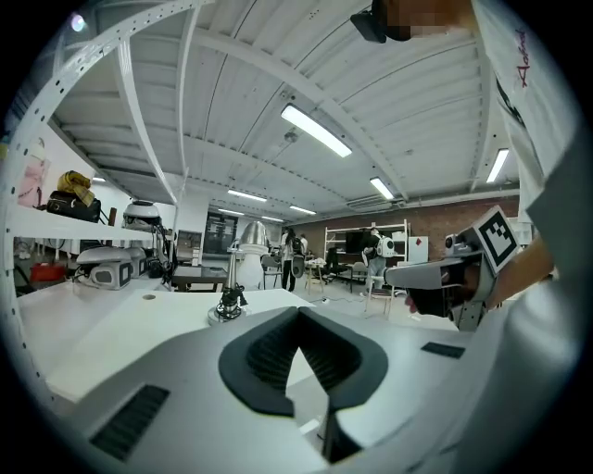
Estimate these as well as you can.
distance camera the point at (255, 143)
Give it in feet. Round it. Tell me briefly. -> The point at (255, 143) is at a depth of 8 feet.
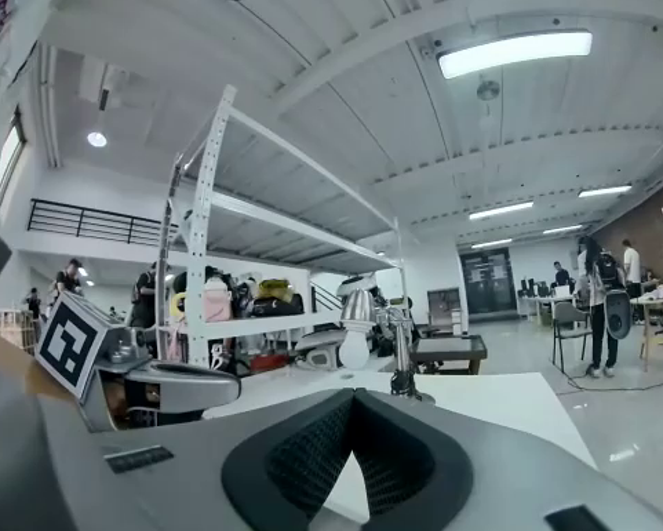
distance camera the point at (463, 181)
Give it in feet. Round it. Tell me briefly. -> The point at (463, 181) is at a depth of 10 feet.
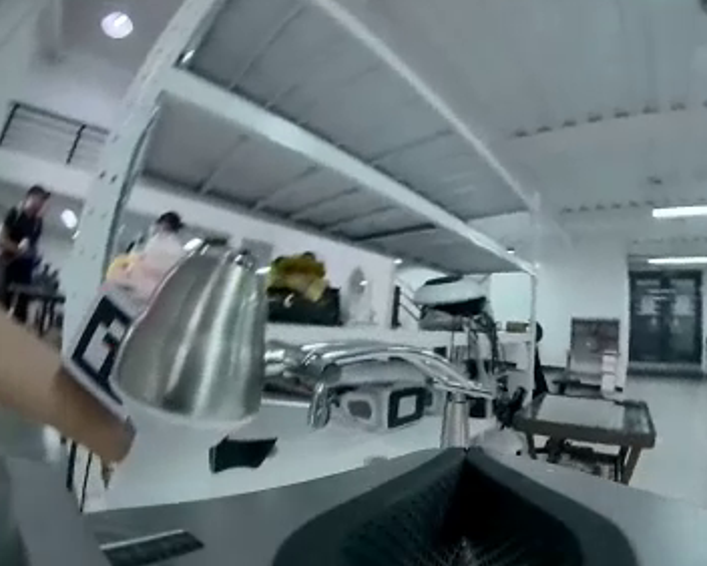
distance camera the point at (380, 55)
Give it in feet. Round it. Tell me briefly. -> The point at (380, 55) is at a depth of 3 feet.
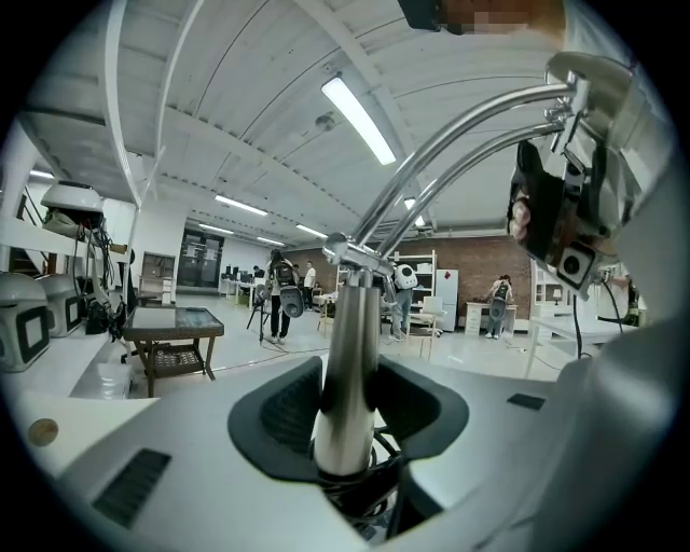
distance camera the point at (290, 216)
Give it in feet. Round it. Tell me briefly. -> The point at (290, 216) is at a depth of 15 feet.
